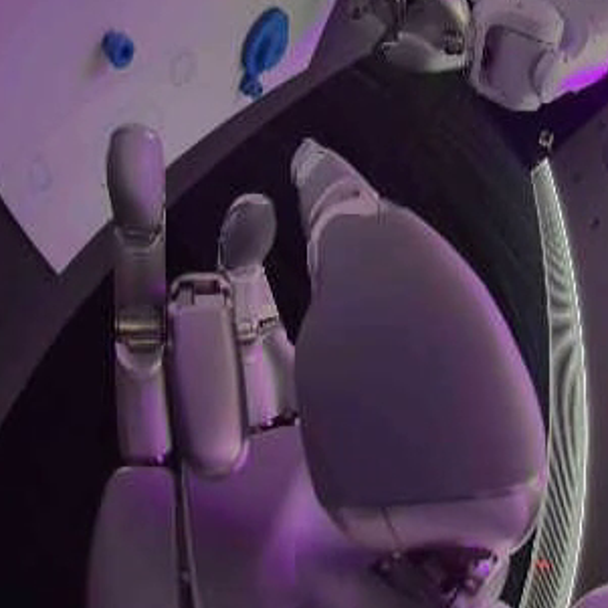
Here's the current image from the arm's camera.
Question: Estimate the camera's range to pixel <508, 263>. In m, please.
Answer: 1.304m or so.

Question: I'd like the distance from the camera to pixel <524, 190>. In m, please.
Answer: Roughly 1.721m.

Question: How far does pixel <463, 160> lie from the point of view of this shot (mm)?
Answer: That's 1418mm.

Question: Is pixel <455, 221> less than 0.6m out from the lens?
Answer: No

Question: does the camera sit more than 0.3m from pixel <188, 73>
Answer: No

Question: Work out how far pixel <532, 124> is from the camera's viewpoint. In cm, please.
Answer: Maybe 175.2cm.

